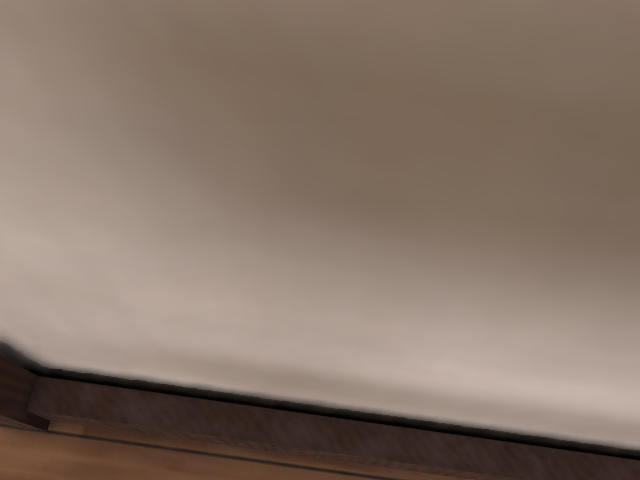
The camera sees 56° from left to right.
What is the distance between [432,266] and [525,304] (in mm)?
103

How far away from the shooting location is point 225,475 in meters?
1.11

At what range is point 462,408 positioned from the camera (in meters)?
0.94

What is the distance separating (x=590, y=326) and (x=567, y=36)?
0.36 m

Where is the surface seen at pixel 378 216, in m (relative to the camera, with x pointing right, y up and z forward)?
(0.038, 0.015, 0.394)

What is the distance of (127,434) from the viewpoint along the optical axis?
1134mm

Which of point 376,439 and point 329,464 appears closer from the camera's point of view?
point 376,439

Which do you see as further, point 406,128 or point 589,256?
point 589,256

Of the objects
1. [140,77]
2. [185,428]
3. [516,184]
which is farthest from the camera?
[185,428]

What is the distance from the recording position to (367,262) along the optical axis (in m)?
0.47

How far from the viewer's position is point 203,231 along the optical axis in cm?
45.1

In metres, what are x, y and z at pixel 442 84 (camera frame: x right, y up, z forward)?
(0.055, 0.069, 0.271)

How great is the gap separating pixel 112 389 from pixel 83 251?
1.979ft

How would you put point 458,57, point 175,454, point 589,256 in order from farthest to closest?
point 175,454 > point 589,256 > point 458,57

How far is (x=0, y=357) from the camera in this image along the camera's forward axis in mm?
913

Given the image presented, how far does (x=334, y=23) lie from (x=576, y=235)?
22.4 cm

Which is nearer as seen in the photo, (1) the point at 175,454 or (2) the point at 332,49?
(2) the point at 332,49

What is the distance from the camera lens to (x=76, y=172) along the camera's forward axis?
391 mm

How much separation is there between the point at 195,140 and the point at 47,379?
0.87 meters

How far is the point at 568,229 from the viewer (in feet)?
1.24

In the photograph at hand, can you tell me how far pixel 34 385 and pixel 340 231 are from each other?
2.763 ft

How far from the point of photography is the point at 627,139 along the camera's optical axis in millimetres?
289

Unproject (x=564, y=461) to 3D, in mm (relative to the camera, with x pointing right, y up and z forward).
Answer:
(421, -381, 1045)
